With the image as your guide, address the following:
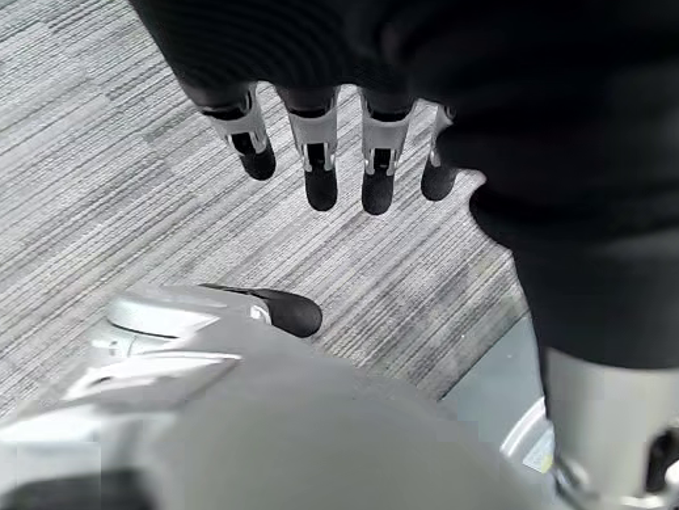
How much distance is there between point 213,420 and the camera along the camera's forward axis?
16.5cm

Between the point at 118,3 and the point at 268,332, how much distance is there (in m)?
0.539

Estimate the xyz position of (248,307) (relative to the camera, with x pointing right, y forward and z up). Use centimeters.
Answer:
(-6.6, 30.0, -3.9)

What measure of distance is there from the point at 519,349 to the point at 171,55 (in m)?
0.584

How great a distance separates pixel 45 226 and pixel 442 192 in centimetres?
52.2

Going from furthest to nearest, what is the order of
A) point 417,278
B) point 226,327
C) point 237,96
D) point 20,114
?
point 417,278 → point 20,114 → point 226,327 → point 237,96

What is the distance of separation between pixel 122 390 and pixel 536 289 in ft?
0.633

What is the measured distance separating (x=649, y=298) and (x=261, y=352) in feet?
0.629

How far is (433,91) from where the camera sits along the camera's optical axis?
0.065 meters

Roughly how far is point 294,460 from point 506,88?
0.138 metres

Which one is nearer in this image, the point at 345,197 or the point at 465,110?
the point at 465,110

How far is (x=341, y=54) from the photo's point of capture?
0.082m

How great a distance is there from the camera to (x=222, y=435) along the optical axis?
159 mm

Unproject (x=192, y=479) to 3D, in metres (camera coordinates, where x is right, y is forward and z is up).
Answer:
(-0.052, 0.145, -0.079)

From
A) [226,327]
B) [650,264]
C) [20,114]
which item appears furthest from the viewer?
[20,114]

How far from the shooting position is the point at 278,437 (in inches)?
6.18

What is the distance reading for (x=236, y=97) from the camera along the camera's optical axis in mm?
114

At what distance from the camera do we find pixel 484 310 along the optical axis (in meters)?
0.690

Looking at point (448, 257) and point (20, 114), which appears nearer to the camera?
point (20, 114)

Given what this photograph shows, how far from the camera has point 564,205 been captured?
6.1cm

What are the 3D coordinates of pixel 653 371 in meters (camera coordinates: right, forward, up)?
(0.056, 0.069, -0.021)

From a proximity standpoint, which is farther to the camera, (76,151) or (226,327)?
(76,151)

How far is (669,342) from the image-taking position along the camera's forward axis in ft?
0.225
